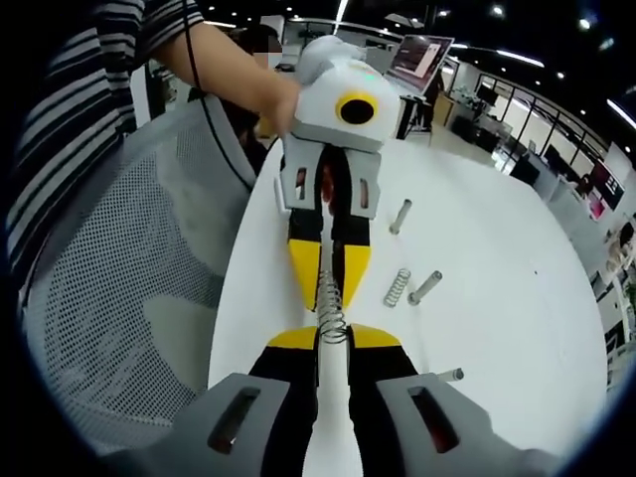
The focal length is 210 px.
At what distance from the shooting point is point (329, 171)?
0.185 metres

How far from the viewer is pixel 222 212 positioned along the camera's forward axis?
0.276 m

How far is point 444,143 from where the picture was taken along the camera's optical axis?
3.067m

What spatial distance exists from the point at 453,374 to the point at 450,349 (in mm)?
74

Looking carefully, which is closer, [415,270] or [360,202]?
[360,202]

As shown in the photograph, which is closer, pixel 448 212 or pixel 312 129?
pixel 312 129

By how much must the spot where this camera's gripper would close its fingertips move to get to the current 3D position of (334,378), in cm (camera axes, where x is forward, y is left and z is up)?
(4.1, -0.4, -7.3)

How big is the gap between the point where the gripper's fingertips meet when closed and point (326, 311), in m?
0.014

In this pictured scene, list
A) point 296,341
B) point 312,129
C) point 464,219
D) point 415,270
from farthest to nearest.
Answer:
point 464,219 → point 415,270 → point 312,129 → point 296,341

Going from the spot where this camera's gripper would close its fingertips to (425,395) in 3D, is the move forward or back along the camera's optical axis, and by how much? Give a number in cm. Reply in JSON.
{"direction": "back", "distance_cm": 8.1}

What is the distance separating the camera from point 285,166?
14.7cm

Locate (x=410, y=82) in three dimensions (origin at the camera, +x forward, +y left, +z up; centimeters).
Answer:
(52.2, -28.2, 50.9)

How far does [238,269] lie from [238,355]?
0.333 feet

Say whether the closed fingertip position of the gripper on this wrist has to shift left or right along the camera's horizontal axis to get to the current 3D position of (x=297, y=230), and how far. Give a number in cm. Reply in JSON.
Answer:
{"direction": "left", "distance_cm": 2.3}

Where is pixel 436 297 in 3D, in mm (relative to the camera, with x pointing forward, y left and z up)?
(237, -143, -80)

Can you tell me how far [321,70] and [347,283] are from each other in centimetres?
15.1

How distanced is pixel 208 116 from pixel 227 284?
233mm

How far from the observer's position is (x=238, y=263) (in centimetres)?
23.8

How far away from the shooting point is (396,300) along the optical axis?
22.7cm

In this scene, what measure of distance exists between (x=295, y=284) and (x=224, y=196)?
0.171 meters

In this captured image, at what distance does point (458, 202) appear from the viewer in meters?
0.402

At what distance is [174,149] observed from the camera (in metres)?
0.192

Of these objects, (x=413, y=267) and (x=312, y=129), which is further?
(x=413, y=267)

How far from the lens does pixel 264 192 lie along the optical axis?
0.331 metres

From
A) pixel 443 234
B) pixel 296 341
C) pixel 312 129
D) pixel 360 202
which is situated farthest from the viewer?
pixel 443 234

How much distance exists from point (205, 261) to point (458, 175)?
631mm

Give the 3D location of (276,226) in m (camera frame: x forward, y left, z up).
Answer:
(0.286, 0.068, 0.014)
